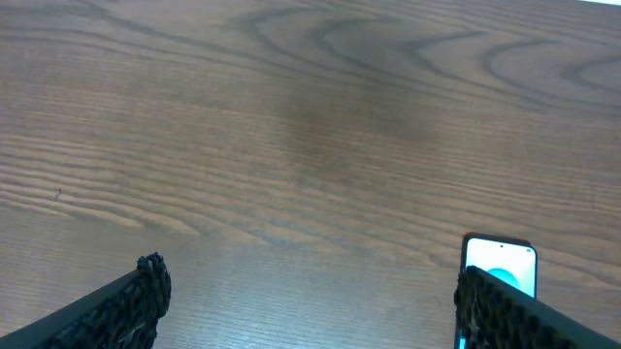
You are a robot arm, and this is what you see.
teleop check: sideways distance from claw to the phone at pixel (501, 255)? Use metres. Reply in plain English. Approximately 0.195 m to the right.
How far into the scene is the phone at pixel (501, 255), counting from the camera? Use metres. Reply in plain English. Maybe 0.323 m.
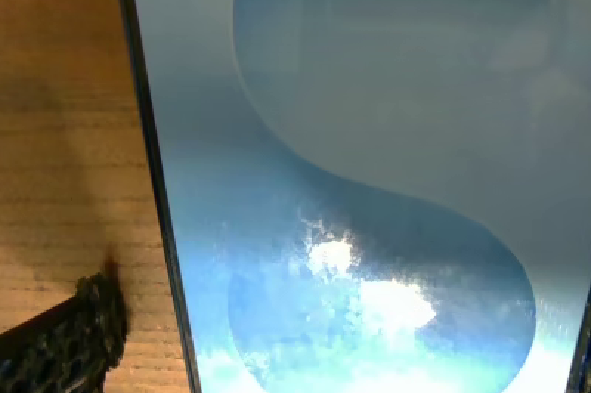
teleop check: sideways distance from claw to the phone at pixel (393, 34)? Use metres. Reply in plain English. Approximately 0.008 m to the right.
How far into the scene is the phone at pixel (393, 34), counting from the camera? Use metres. Reply in plain English. Maybe 0.067 m.
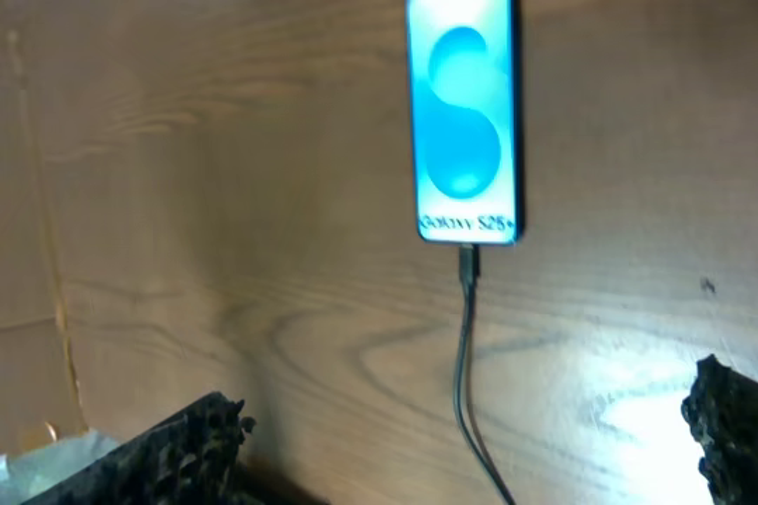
teleop check: sideways distance from claw to the phone at pixel (463, 30)? Use metres. Reply in plain English. Approximately 0.009 m to the right.
How far into the scene is the phone at pixel (463, 30), counting from the camera? Use metres. Reply in plain English. Maybe 0.263 m.
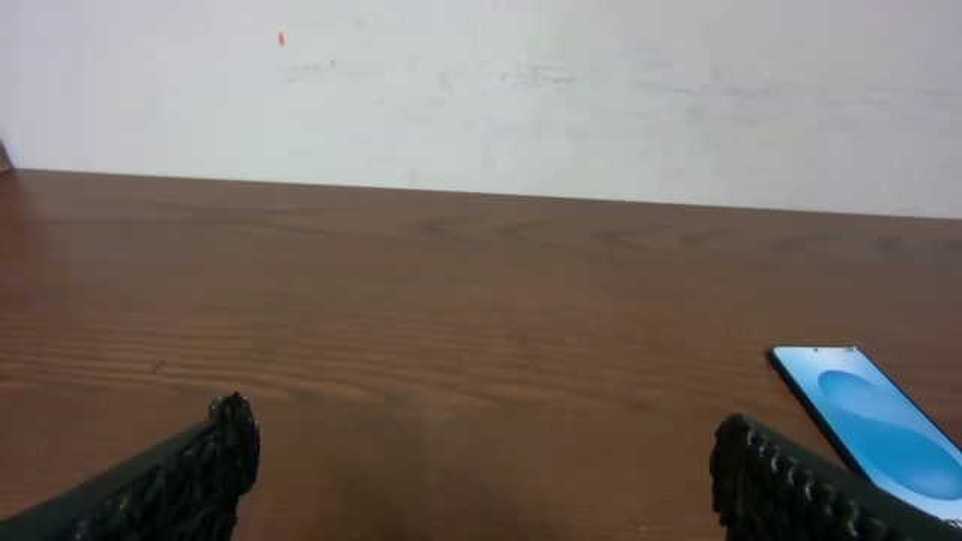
teleop check: sideways distance from claw to the phone at pixel (890, 444)? Use metres. Reply in plain English. Approximately 0.250 m to the right.
How far into the scene is the phone at pixel (890, 444), counting from the camera? Use metres. Reply in plain English. Maybe 0.297 m.
